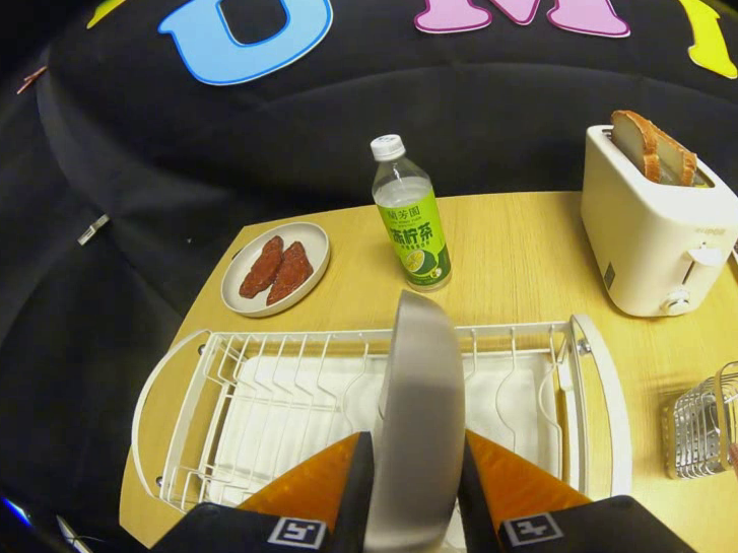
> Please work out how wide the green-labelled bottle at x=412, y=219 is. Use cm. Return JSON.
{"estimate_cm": 5.5}
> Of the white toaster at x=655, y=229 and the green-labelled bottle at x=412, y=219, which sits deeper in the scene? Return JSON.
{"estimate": "green-labelled bottle"}
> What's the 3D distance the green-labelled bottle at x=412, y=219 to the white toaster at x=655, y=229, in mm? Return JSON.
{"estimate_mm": 221}
